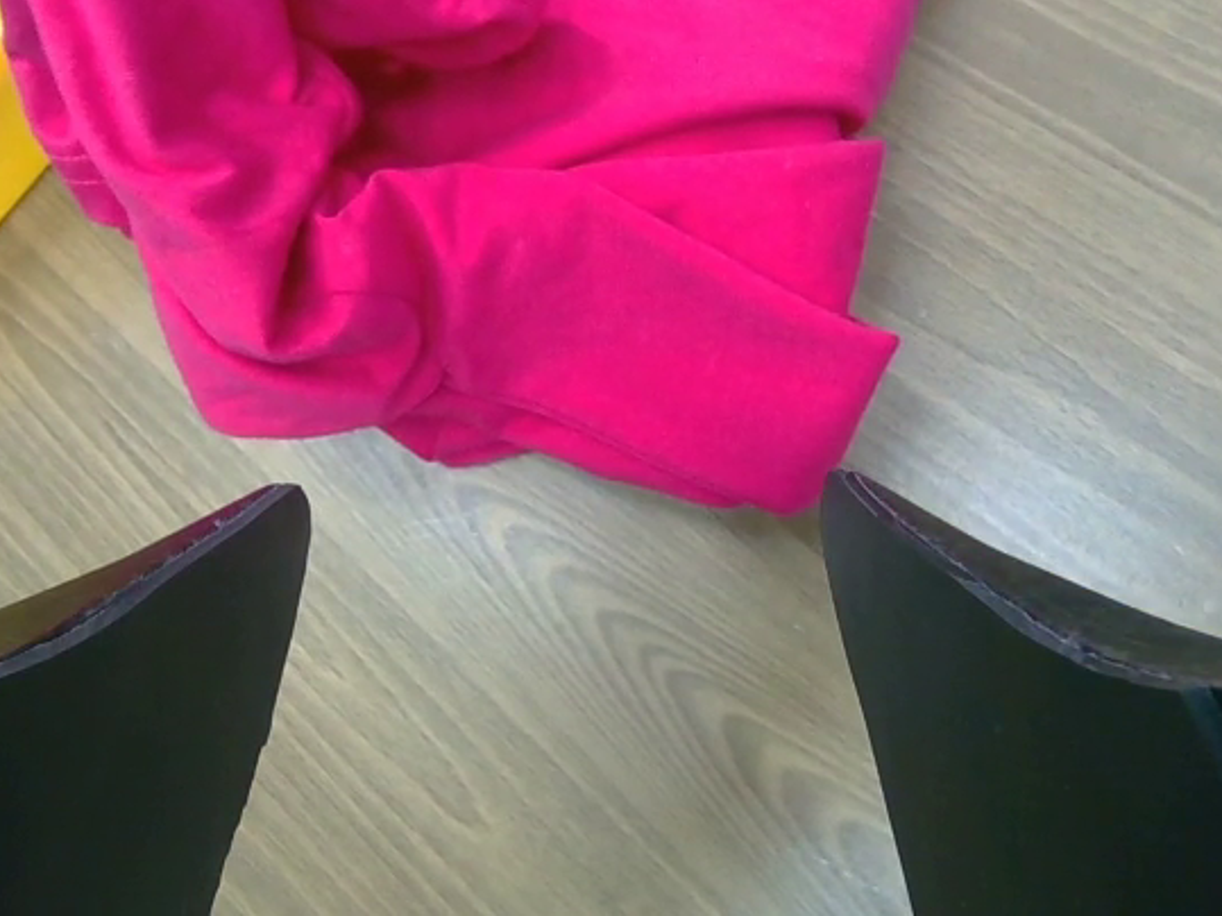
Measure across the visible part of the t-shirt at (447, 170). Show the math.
True span ≈ 21.2 cm
Edges: (55, 170), (878, 170)
Span in the image = 878 − 55 = 823 px
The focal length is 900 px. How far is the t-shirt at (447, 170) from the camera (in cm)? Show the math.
Depth = focal length × true span / span in the image = 900 × 21.2 / 823 = 23.2 cm
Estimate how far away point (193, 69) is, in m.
0.20
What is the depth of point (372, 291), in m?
0.22
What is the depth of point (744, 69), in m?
0.23
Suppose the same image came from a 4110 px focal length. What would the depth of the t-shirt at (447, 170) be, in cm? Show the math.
Depth = focal length × true span / span in the image = 4110 × 21.2 / 823 = 105.9 cm
